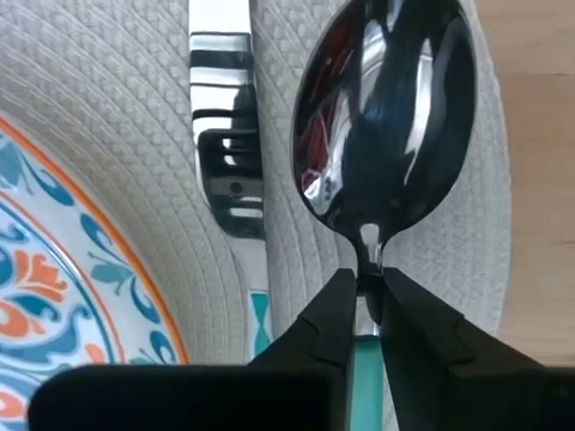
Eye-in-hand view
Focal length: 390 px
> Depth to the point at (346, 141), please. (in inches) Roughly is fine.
approximately 3 in
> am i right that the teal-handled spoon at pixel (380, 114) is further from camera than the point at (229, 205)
nope
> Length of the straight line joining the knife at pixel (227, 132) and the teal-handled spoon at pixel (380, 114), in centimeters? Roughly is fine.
approximately 4 cm
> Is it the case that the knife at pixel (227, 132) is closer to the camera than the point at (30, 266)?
yep
